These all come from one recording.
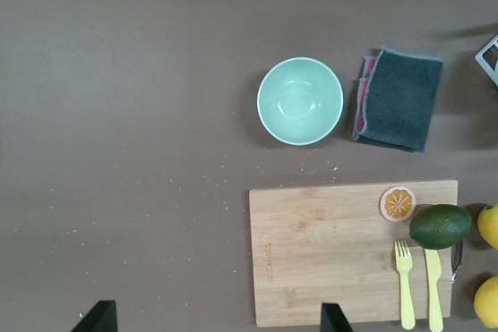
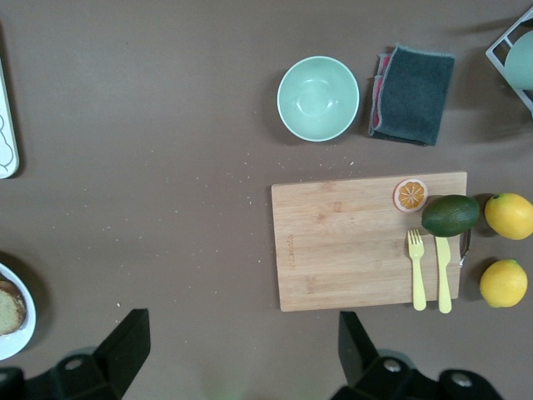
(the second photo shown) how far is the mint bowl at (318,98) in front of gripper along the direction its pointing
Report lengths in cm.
36.6 centimeters.
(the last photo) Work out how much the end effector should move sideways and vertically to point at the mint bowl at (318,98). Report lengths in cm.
Right by 9.3 centimeters, up by 18.0 centimeters.
